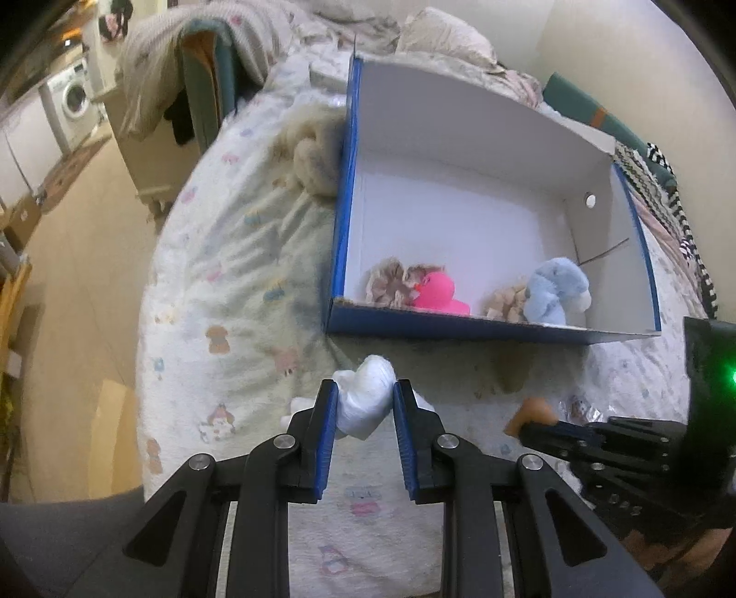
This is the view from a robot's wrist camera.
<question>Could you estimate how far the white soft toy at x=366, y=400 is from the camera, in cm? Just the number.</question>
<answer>11</answer>
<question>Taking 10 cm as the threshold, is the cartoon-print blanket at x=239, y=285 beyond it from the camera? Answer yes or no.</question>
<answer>Yes</answer>
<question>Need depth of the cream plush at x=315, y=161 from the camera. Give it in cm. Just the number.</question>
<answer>26</answer>
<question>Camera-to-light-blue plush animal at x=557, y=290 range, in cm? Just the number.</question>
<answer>22</answer>
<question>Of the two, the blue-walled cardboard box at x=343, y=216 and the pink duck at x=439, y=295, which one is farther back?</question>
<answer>pink duck</answer>
